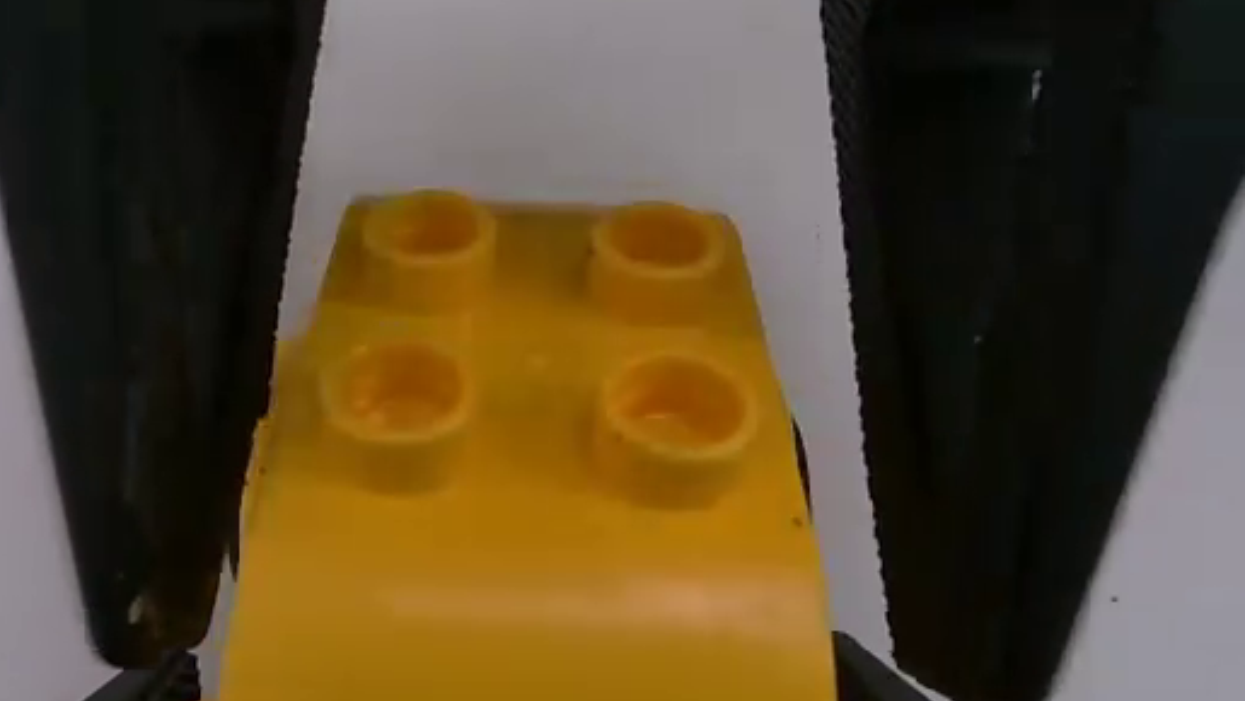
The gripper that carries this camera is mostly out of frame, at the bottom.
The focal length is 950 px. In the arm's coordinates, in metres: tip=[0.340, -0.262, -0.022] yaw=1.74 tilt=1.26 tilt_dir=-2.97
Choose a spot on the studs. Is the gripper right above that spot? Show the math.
Studs: at (675, 407)
Spot straight below the gripper: (497, 692)
Error right in the image ≈ 0.011 m
Error up in the image ≈ -0.005 m (measured in the arm's xy plane; from this camera angle, the point appears above the landing spot)
Image right, in the arm's axes = (cos(yaw), sin(yaw)) = (cos(1.74), sin(1.74)) = (-0.168, 0.986)
Image up, in the arm's axes = (-sin(yaw), cos(yaw)) = (-0.986, -0.168)
Move = error right × image right + error up × image up = 0.011 × (-0.168, 0.986) + (-0.005) × (-0.986, -0.168) = (0.003, 0.012) m
Target = tip + move = (0.340, -0.262) + (0.003, 0.012) = (0.343, -0.250) m
Distance to move = √(0.003² + 0.012²) = 0.012 m
Lined up (within 0.02 m)? 0.012 < 0.02, so yes
